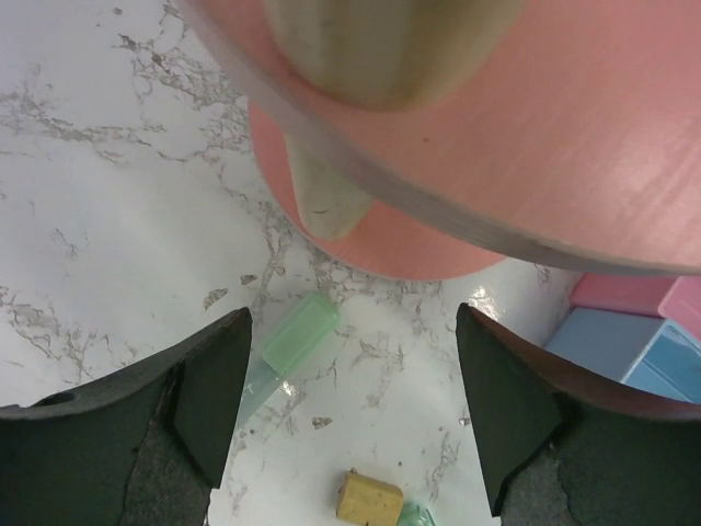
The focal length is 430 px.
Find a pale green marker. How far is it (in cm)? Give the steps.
Location: (312, 318)
Edge pixels: (261, 344), (293, 373)
Span in the image = √((293 − 261)² + (373 − 344)²) = 43 px
Physical span ≈ 2.2 cm
Depth = focal length × physical span ÷ span in the image = 430 × 2.2 ÷ 43 = 22.0 cm
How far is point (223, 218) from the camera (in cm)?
24.1
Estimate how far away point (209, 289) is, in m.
0.239
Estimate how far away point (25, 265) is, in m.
0.231
